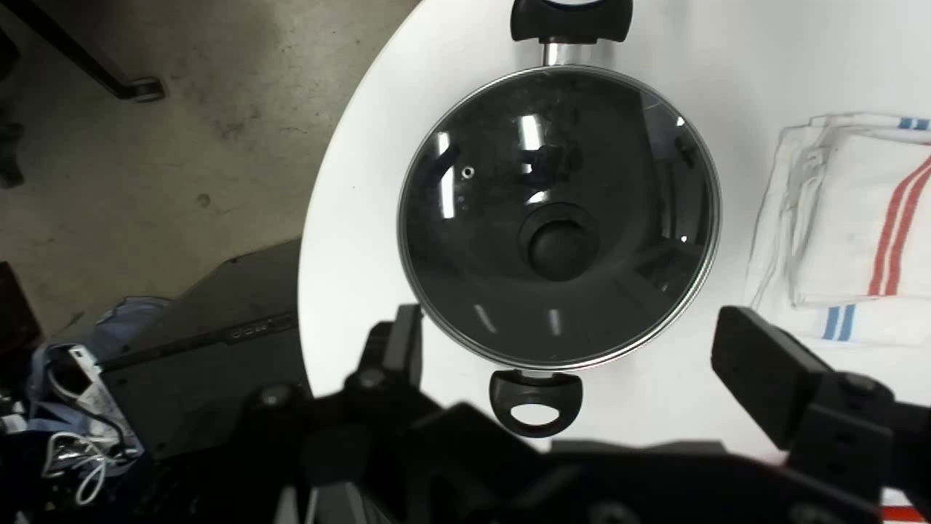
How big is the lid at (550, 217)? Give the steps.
Actual size ≈ 24.6 cm
Endpoints: (398, 217), (719, 217)
Size in the image = 719 - 398 = 321 px
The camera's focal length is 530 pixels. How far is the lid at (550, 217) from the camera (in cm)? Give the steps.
Depth = focal length · actual size / size in the image = 530 · 24.6 / 321 = 40.6 cm
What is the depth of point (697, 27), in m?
0.459
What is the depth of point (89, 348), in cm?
122.6
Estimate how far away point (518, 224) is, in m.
0.427
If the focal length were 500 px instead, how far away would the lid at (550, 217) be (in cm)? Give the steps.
Depth = focal length · actual size / size in the image = 500 · 24.6 / 321 = 38.3 cm
